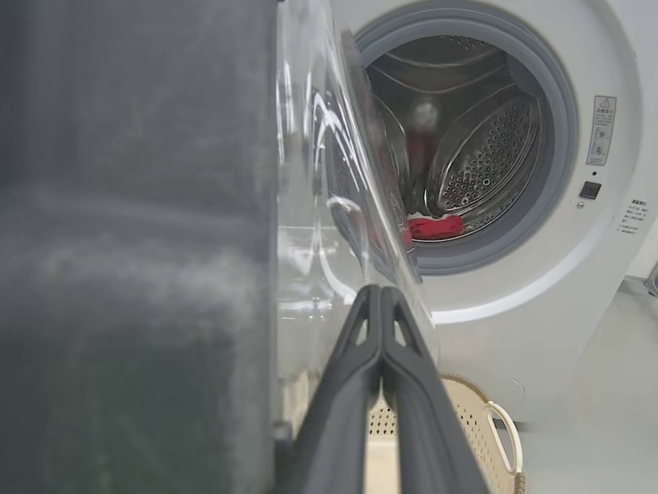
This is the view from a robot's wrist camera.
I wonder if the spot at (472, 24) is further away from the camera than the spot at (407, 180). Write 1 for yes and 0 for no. 0
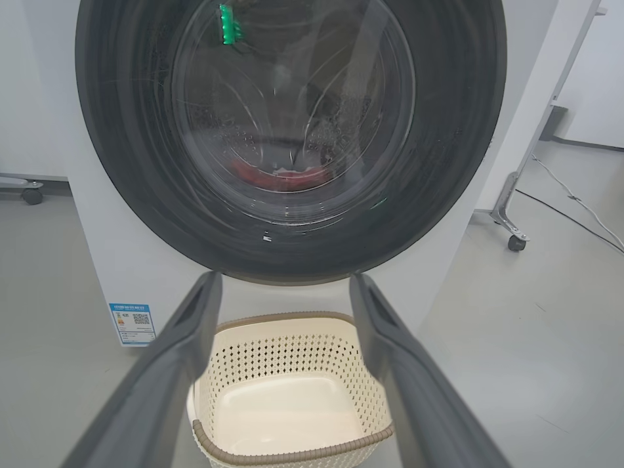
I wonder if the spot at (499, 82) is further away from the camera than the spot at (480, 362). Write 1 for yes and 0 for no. 0
